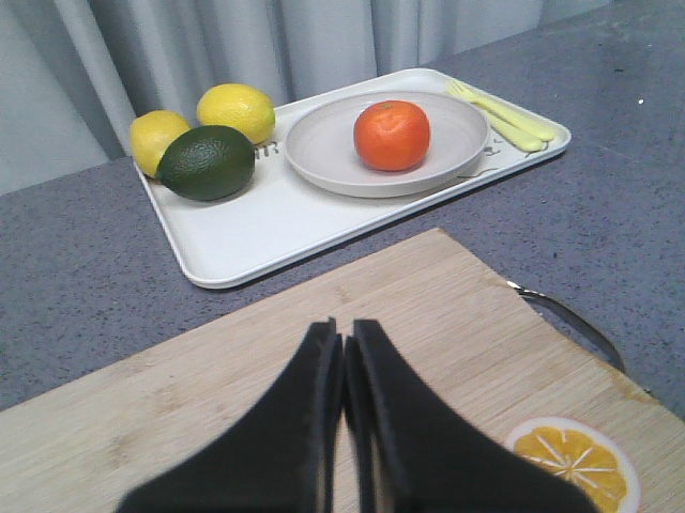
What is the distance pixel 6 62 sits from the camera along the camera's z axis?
0.488 meters

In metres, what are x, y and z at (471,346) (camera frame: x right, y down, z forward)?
(0.074, 0.066, 0.306)

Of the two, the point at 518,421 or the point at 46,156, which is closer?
the point at 518,421

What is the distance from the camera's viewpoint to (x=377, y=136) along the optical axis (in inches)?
17.99

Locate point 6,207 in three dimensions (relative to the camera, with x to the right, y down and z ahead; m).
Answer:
(-0.331, -0.024, 0.521)

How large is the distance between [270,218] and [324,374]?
367mm

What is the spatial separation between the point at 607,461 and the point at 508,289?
12.0cm

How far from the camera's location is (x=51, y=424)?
0.290 meters

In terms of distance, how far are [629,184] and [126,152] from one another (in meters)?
0.508

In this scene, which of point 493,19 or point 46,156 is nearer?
point 46,156

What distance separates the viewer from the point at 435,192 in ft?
1.493

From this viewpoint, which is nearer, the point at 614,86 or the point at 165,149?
the point at 165,149

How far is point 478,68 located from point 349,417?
0.657 m

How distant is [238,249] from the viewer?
42.3 cm

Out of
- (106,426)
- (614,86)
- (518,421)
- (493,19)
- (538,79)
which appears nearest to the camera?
(518,421)

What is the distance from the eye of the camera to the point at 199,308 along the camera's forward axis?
1.234 feet

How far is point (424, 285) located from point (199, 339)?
0.489ft

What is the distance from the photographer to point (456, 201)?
0.451 metres

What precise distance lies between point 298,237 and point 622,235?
0.246 m

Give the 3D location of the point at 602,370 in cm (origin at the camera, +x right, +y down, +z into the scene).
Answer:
(13.8, 7.4, 28.3)

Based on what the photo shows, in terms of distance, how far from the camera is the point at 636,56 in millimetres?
669

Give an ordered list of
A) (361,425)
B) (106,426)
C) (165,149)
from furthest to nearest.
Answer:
(165,149)
(106,426)
(361,425)

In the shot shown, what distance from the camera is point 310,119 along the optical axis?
559mm
